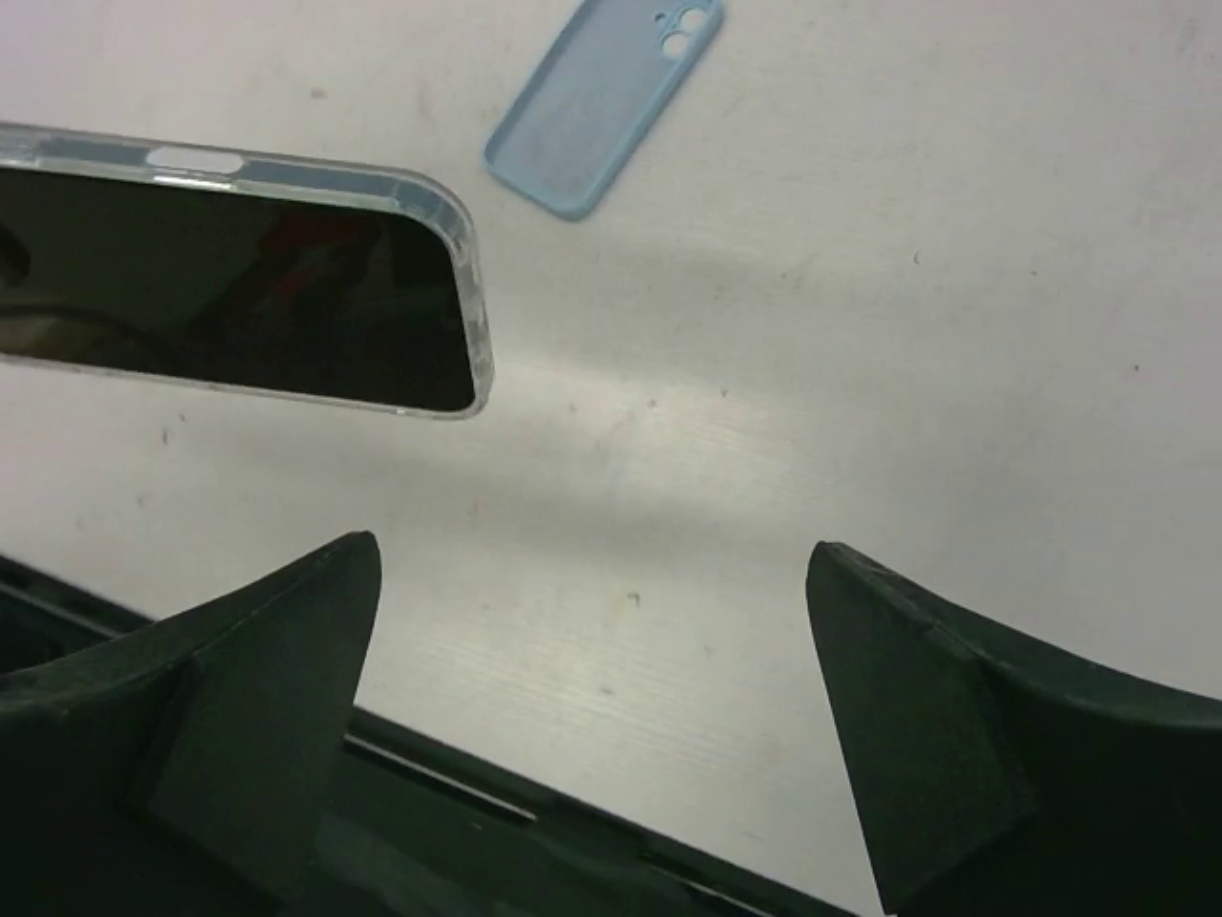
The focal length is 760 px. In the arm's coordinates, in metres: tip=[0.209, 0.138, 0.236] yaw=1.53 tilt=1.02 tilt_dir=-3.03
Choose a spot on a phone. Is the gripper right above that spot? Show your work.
Phone: at (222, 268)
Spot straight below the gripper: (716, 553)
Error right in the image ≈ -0.079 m
Error up in the image ≈ 0.061 m
Image right, in the arm's axes = (cos(yaw), sin(yaw)) = (cos(1.53), sin(1.53)) = (0.041, 0.999)
Image up, in the arm's axes = (-sin(yaw), cos(yaw)) = (-0.999, 0.041)
Move = error right × image right + error up × image up = -0.079 × (0.041, 0.999) + 0.061 × (-0.999, 0.041) = (-0.064, -0.076) m
Goal = tip + move = (0.209, 0.138) + (-0.064, -0.076) = (0.145, 0.062) m
Distance to move = √((-0.064)² + (-0.076)²) = 0.099 m
Lined up (within 0.02 m)? 0.099 ≥ 0.02, so no
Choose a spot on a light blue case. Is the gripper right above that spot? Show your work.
Light blue case: at (613, 67)
Spot straight below the gripper: (716, 553)
Error right in the image ≈ -0.052 m
Error up in the image ≈ 0.272 m
Image right, in the arm's axes = (cos(yaw), sin(yaw)) = (cos(1.53), sin(1.53)) = (0.041, 0.999)
Image up, in the arm's axes = (-sin(yaw), cos(yaw)) = (-0.999, 0.041)
Move = error right × image right + error up × image up = -0.052 × (0.041, 0.999) + 0.272 × (-0.999, 0.041) = (-0.274, -0.041) m
Goal = tip + move = (0.209, 0.138) + (-0.274, -0.041) = (-0.065, 0.097) m
Distance to move = √((-0.274)² + (-0.041)²) = 0.277 m
Lined up (within 0.02 m)? 0.277 ≥ 0.02, so no
